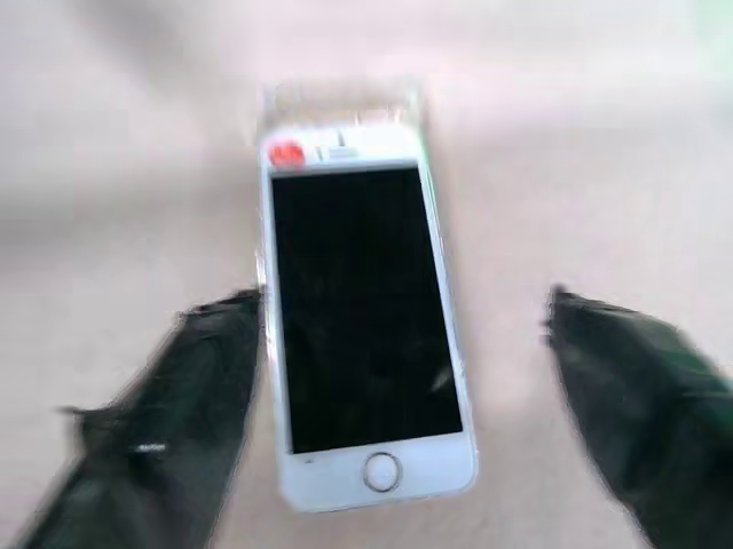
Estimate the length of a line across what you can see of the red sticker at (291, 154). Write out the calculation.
Real size: about 1.1 cm
Opposite edges: (268, 154), (304, 154)
Size in the image = 304 - 268 = 36 px
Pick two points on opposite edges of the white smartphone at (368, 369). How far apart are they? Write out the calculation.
Real size: about 11.6 cm
Opposite edges: (346, 126), (381, 503)
Size in the image = sqrt((381 - 346)^2 + (503 - 126)^2) = 379 px
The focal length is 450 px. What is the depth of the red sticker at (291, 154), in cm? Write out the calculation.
Depth = focal length * real size / size in the image = 450 * 1.1 / 36 = 13.8 cm
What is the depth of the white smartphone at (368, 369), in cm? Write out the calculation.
Depth = focal length * real size / size in the image = 450 * 11.6 / 379 = 13.8 cm
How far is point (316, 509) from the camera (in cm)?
11.7
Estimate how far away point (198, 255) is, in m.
0.141
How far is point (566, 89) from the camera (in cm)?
16.0
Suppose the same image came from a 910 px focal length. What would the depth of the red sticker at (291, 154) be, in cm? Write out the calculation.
Depth = focal length * real size / size in the image = 910 * 1.1 / 36 = 27.8 cm
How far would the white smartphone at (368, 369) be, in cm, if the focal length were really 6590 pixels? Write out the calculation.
Depth = focal length * real size / size in the image = 6590 * 11.6 / 379 = 201.7 cm
